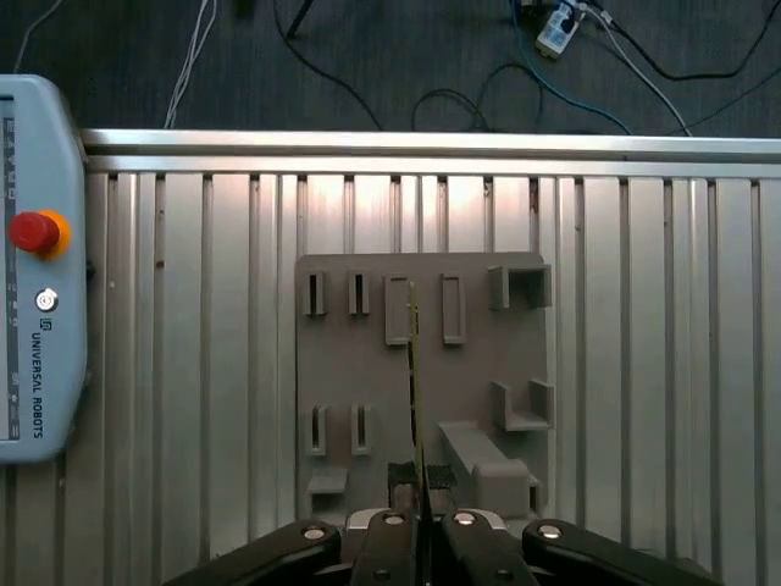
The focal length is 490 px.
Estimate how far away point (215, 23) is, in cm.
126.0
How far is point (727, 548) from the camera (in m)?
0.412
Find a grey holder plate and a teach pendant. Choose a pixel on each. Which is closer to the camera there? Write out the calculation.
Grey holder plate: at (367, 368), depth: about 40.1 cm
Teach pendant: at (37, 281), depth: about 36.1 cm
Compare the depths: 36.1 < 40.1
Closer: teach pendant
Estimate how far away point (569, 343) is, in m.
0.414
